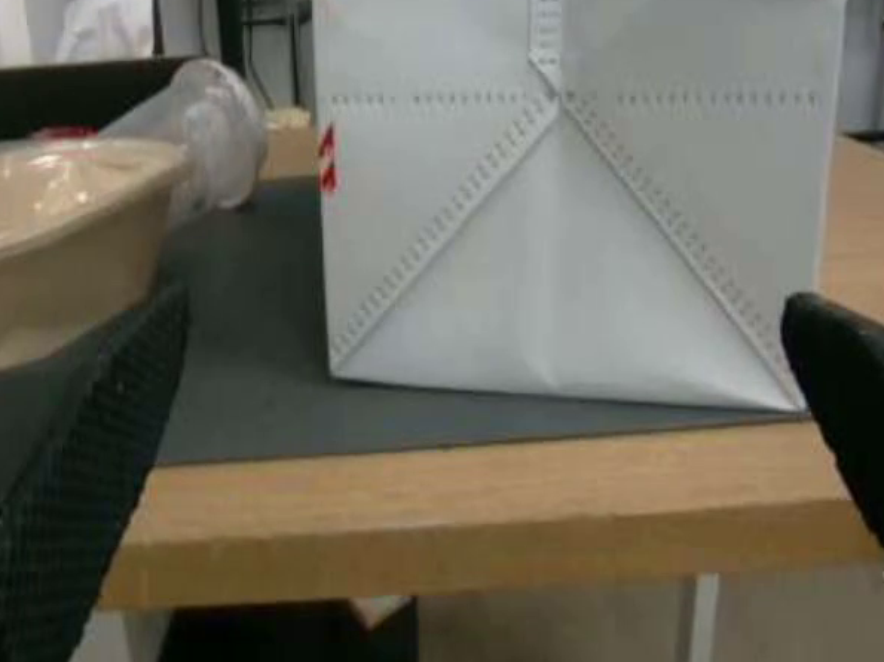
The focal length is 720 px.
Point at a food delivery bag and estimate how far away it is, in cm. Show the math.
Location: (568, 67)
Opposite edges: (315, 75), (838, 75)
Apparent span = 838 − 315 = 523 px
Actual span ≈ 18.1 cm
Depth = focal length × actual span ÷ apparent span = 720 × 18.1 ÷ 523 = 24.9 cm
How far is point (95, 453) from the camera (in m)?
0.088
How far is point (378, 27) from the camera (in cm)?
26.4
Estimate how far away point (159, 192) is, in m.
0.324
